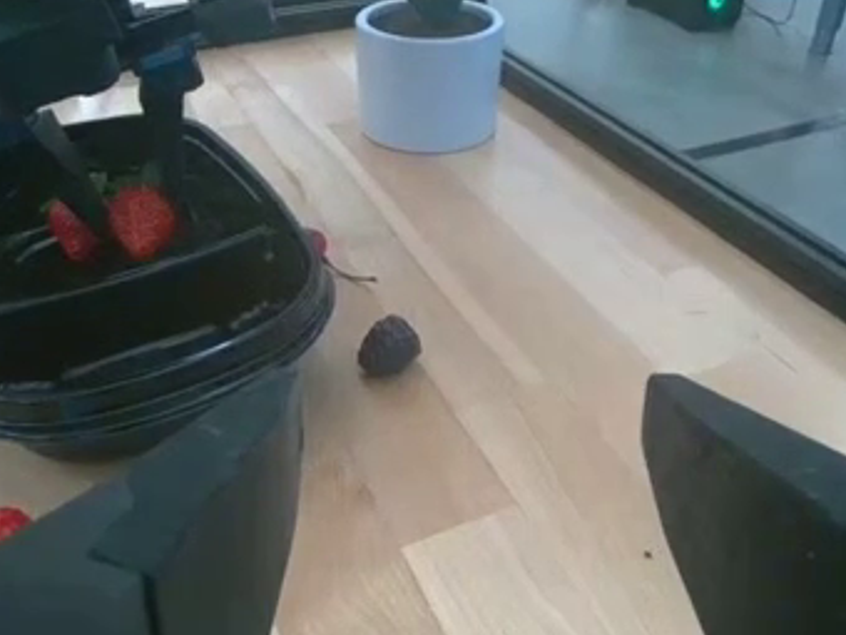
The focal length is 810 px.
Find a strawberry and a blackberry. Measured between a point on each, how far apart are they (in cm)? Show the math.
Strawberry: at (140, 207), depth ~ 38.8 cm
Blackberry: at (389, 349), depth ~ 34.7 cm
Difference in the image plane ~ 13.7 cm
Depth difference = 38.8 - 34.7 = 4.1 cm
Straight-line distance = sqrt(difference in the image plane**2 + depth difference**2) = sqrt(13.7**2 + 4.1**2) = 14.3 cm
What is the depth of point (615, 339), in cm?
37.5
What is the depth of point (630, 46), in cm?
313.6
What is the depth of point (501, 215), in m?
0.470
